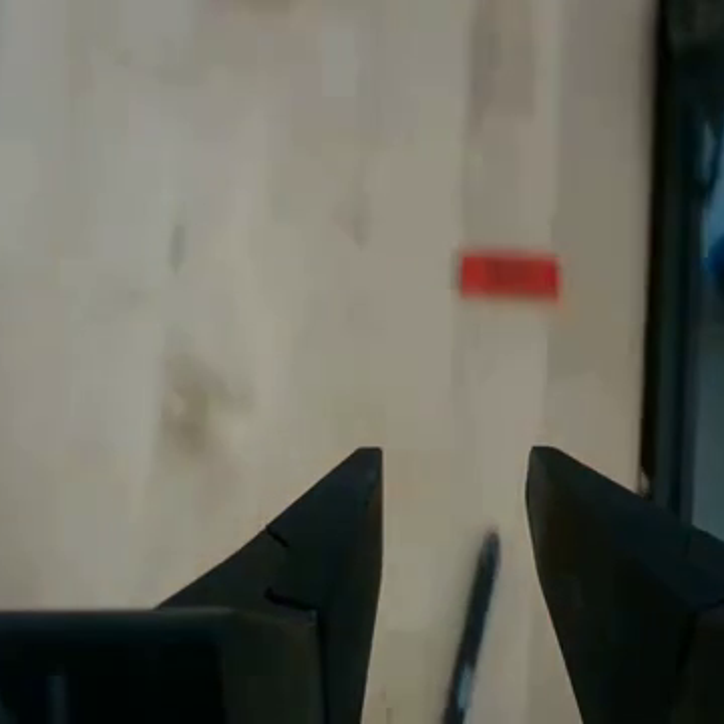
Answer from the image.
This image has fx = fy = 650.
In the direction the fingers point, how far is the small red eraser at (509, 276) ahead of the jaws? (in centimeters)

22.2 cm from the fingertips.

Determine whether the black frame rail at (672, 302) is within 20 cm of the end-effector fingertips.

no

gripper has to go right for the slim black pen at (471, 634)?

yes

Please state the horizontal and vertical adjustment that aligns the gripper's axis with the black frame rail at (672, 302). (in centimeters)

You'd move 13.0 cm to the right and 2.5 cm down.

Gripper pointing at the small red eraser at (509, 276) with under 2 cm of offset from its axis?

no

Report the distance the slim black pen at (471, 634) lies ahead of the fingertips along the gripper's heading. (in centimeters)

15.2 cm in the pointing direction.

